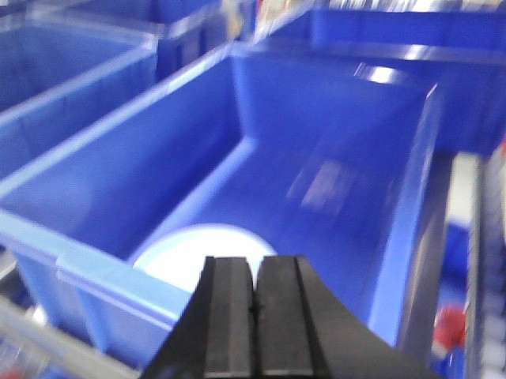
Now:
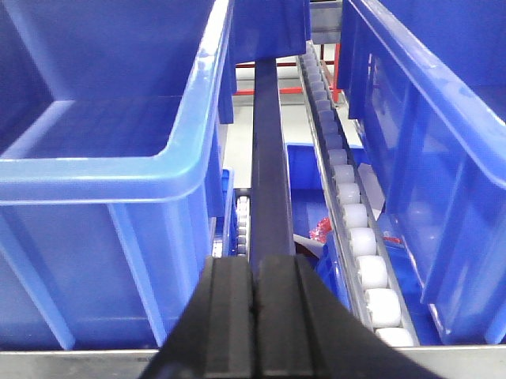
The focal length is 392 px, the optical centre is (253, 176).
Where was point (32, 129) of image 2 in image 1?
[222, 166]
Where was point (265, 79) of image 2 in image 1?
[438, 177]
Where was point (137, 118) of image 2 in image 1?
[306, 180]
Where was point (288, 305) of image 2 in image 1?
on the gripper
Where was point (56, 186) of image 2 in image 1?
hidden
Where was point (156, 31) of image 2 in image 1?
[348, 112]
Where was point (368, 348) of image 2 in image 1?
on the gripper
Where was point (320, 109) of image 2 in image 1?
[489, 227]
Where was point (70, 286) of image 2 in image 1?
out of view
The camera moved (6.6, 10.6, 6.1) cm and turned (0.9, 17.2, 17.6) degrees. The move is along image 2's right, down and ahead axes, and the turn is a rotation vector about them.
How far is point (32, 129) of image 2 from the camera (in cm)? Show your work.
Match in image 1: (222, 166)
Lens distortion: small
Corrected for the turn = (222, 166) rotated by (-0.9, -17.2, -17.6) degrees = (98, 201)
Shift in y = 201 - 129 = 72 px
Pixels from centre = 201 - 176 = 25 px
Depth = (focal length * move down - pixels from centre * move ahead) / shift = (392 * 10.6 - 25 * 6.1) / 72 = (4155.2 - 152.5) / 72 = 4002.7 / 72 = 55.6 cm
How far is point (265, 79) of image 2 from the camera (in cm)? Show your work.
Match in image 1: (438, 177)
Lens distortion: small
Corrected for the turn = (438, 177) rotated by (-0.9, -17.2, -17.6) degrees = (304, 149)
Shift in y = 149 - 79 = 70 px
Pixels from centre = 149 - 176 = -27 px
Depth = (focal length * move down - pixels from centre * move ahead) / shift = (392 * 10.6 - (-27) * 6.1) / 70 = (4155.2 - (-164.7)) / 70 = 4319.9 / 70 = 61.7 cm
